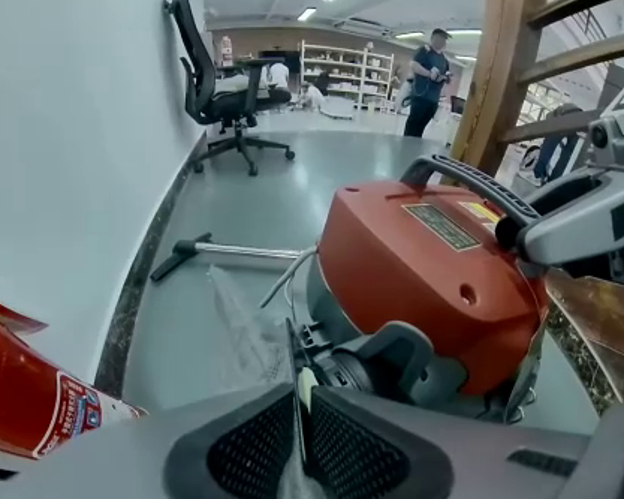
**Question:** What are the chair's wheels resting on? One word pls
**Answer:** Floor

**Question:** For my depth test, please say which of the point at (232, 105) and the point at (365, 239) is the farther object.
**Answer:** The point at (232, 105).

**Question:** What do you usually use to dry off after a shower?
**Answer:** A towel

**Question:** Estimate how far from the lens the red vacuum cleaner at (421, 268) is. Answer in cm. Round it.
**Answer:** 12 cm.

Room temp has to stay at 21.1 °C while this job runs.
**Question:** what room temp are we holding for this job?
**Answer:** The room temperature should stay at 21.1 °C.

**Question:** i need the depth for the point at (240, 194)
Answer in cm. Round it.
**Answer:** 113 cm.

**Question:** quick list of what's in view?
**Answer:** A red vacuum cleaner with a floor nozzle, a black office chair, a red labelled object at the left edge, storage shelves and a few people.

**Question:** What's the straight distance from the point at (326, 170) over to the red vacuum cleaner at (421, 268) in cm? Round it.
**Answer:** 144 cm.

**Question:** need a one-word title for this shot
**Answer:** Workspace

